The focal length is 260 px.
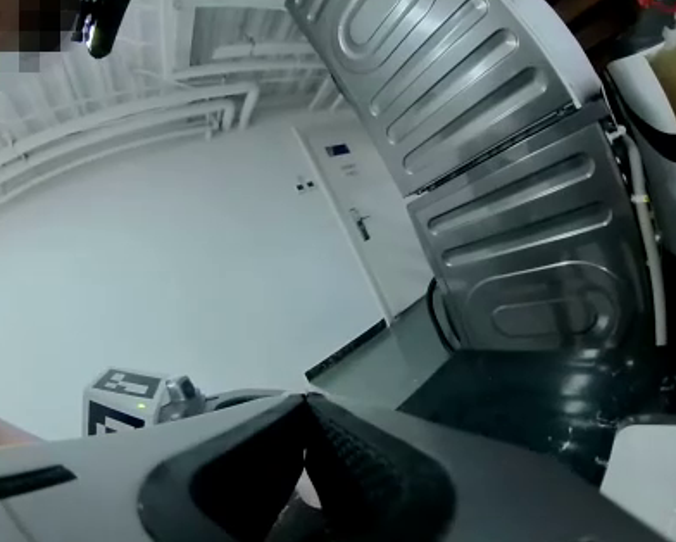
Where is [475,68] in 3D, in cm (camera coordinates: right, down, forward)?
(28.8, -40.3, 41.9)

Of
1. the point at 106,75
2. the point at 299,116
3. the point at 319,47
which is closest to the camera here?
the point at 319,47

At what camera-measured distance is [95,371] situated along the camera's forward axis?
48.78 inches

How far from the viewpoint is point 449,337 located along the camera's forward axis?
158.7 centimetres

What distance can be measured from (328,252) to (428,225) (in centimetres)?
160.6

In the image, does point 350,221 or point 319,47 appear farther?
point 350,221

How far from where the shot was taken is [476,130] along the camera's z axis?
0.484m

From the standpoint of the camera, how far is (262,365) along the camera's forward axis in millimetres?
1834

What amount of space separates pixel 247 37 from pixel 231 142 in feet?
2.824

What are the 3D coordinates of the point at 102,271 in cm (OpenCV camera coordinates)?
(-158.5, 1.8, 135.6)

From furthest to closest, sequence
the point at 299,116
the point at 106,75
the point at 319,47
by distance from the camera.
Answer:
the point at 299,116
the point at 106,75
the point at 319,47

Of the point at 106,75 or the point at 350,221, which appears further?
the point at 350,221

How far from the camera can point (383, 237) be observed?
2594mm

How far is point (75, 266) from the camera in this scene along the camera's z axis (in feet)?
4.119

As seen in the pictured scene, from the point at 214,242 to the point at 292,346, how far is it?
3.263ft

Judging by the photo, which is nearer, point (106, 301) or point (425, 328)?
point (106, 301)

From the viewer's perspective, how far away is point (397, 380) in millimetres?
1484

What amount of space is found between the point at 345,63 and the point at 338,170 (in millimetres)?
1894

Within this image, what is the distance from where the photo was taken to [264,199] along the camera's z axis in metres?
2.043

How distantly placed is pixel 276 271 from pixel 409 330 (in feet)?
3.895

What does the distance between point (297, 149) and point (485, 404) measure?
2449mm

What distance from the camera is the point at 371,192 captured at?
262.3 centimetres

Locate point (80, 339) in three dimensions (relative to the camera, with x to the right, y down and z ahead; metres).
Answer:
(-1.682, 0.474, 1.217)
